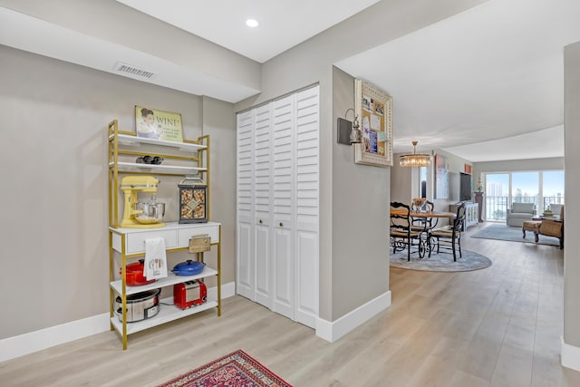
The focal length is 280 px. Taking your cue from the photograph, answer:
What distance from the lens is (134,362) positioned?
2.04m

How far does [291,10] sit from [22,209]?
8.20 feet

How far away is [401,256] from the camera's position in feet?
17.8

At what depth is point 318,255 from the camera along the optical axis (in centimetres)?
245

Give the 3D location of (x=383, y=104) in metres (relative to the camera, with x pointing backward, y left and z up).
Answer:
(-2.90, -0.96, 0.91)

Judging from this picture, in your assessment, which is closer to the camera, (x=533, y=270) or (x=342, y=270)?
(x=342, y=270)

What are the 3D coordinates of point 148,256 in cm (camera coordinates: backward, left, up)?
(-224, 112, -50)

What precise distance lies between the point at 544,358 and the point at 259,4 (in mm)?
3283

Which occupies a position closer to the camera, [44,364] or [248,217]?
[44,364]

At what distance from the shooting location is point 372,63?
232 cm

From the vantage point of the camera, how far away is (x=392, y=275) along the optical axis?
13.8 ft

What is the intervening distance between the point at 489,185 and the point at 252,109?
475 inches

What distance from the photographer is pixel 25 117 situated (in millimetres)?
2152

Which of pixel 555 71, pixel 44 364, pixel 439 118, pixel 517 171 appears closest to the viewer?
pixel 44 364

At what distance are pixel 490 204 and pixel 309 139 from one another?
473 inches

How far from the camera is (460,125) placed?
4.47 meters

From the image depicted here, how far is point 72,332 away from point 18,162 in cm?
140

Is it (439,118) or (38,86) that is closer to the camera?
(38,86)

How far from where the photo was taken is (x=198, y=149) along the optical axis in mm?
3055

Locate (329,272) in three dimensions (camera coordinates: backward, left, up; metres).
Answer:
(-2.36, -0.33, -0.66)

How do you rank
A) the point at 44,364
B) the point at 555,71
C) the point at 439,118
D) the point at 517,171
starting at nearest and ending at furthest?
the point at 44,364
the point at 555,71
the point at 439,118
the point at 517,171

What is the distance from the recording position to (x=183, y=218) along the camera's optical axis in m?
2.65

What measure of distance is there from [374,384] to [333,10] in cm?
258
